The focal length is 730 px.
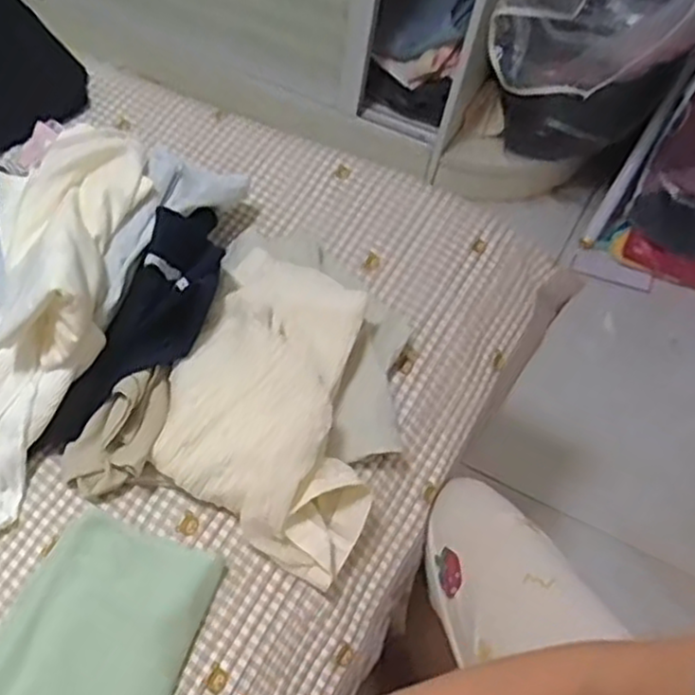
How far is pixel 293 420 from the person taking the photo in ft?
2.207

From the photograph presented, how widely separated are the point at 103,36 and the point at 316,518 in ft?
5.726

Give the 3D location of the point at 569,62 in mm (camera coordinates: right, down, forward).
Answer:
(405, -522, 1615)

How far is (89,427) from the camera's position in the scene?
70.3 centimetres

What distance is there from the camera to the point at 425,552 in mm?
762

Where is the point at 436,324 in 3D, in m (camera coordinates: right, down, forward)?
(0.092, -0.017, 0.860)

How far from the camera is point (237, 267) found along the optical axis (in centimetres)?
83.5

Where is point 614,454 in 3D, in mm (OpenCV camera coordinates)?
(520, 231, 1534)

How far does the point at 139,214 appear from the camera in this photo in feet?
2.657

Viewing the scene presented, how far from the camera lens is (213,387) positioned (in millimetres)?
689

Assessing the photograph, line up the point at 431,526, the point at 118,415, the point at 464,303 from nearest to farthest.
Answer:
the point at 118,415 → the point at 431,526 → the point at 464,303

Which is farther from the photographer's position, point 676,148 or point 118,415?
point 676,148

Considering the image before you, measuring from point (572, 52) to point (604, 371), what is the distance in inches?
28.20

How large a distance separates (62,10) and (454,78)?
1048 mm

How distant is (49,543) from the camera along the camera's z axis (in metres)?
0.649

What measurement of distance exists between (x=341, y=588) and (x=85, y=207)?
466mm

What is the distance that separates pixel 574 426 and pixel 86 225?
42.24 inches

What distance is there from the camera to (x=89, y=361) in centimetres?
69.8

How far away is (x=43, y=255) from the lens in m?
0.684

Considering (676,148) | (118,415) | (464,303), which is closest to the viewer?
(118,415)

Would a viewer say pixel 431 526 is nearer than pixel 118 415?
No

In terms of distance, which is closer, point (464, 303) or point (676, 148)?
point (464, 303)

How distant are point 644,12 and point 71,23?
4.493 ft
